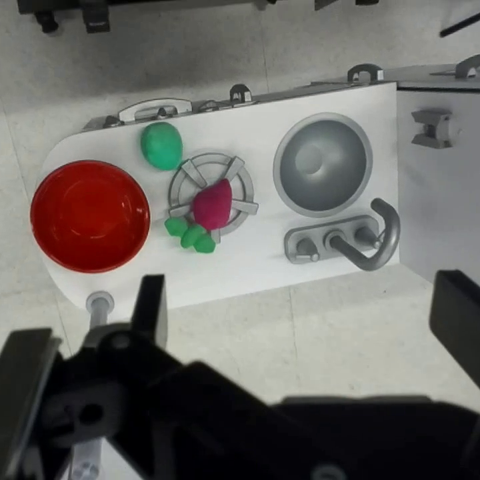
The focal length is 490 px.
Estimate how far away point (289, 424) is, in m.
0.079
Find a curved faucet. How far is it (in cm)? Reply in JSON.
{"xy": [383, 242], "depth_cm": 79.5}
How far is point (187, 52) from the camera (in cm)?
111.2
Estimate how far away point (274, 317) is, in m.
1.358
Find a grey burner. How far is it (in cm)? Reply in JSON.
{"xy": [211, 167], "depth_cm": 76.0}
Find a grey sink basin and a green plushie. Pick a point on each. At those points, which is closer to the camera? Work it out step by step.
Grey sink basin: pixel (324, 155), depth ≈ 79.8 cm
Green plushie: pixel (161, 144), depth ≈ 70.8 cm
Compare the depths: 70.8 < 79.8
Closer: green plushie
